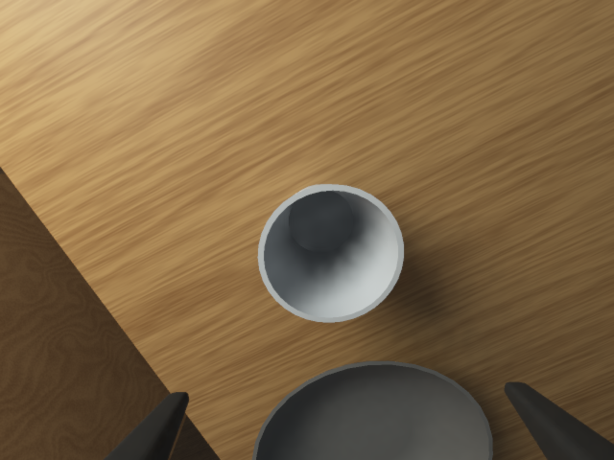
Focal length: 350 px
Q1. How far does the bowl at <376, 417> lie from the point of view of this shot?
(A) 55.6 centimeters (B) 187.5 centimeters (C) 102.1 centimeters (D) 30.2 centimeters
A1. D

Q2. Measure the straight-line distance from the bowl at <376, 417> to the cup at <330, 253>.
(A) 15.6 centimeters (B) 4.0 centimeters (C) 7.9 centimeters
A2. A

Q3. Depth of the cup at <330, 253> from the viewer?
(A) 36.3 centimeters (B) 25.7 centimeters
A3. B

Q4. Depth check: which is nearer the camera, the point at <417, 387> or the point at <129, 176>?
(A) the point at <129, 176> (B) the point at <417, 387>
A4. A

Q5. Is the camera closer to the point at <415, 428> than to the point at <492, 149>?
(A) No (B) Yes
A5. A

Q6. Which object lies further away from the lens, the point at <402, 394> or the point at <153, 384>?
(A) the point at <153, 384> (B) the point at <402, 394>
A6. A

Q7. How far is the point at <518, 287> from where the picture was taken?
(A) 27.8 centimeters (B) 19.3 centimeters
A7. A

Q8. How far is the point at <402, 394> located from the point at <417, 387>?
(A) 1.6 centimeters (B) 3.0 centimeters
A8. A

